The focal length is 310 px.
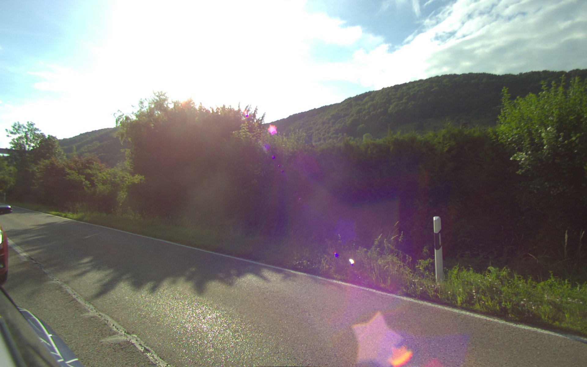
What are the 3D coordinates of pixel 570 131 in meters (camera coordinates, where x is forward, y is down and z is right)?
(6.61, -1.07, 6.10)

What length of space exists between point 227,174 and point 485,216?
952 centimetres

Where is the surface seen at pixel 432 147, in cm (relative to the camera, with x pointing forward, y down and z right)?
(869, -97, 408)

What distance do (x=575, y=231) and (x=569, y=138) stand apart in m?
2.12

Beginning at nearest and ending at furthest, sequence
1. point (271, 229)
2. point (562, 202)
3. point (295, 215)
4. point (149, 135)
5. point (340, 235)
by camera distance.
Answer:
point (562, 202)
point (340, 235)
point (295, 215)
point (271, 229)
point (149, 135)

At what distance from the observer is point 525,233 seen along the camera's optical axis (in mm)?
7252

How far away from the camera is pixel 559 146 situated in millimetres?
6256

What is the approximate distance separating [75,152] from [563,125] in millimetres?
34804

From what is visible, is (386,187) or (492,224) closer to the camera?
(492,224)

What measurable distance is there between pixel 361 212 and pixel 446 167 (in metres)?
3.15

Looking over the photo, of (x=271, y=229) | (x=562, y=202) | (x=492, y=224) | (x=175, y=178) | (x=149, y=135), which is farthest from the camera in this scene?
(x=149, y=135)

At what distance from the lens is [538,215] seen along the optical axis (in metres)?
7.10

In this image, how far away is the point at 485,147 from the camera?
308 inches

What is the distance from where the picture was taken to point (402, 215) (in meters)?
9.34

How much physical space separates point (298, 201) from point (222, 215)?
5.00 meters

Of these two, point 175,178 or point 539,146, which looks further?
point 175,178

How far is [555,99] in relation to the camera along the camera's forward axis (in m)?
6.26

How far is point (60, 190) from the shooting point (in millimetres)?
25891

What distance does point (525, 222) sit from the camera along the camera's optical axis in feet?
23.9

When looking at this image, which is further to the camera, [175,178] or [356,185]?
[175,178]

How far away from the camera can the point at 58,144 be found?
58.7 meters

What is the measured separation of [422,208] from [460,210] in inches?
45.1

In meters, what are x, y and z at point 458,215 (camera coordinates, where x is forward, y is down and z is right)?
(7.75, 0.81, 4.30)
